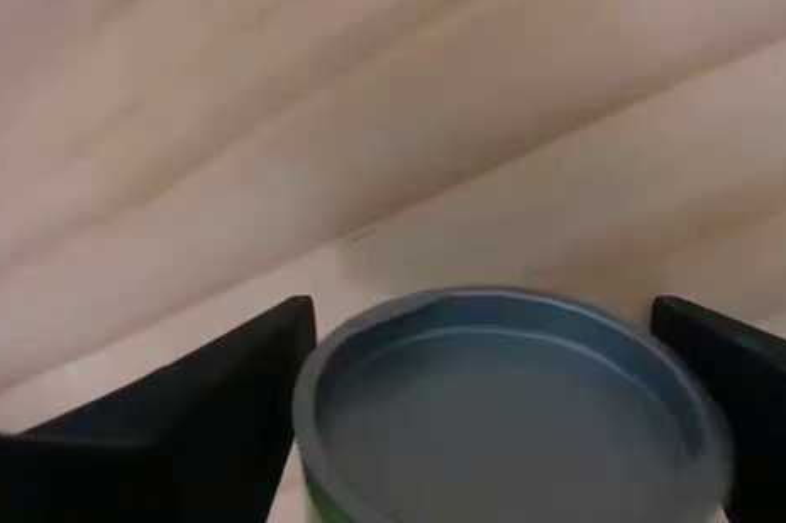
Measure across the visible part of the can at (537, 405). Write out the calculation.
Physical size ≈ 6.4 cm
Endpoints: (293, 405), (714, 405)
Apparent size = 714 - 293 = 421 px
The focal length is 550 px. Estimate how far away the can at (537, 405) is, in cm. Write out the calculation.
Distance from the camera = focal length · physical size / apparent size = 550 · 6.4 / 421 = 8.4 cm
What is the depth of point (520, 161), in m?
0.115
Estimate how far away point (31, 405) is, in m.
0.165
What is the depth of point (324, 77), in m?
0.117
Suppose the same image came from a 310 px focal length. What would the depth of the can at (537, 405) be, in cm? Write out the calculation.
Distance from the camera = focal length · physical size / apparent size = 310 · 6.4 / 421 = 4.7 cm
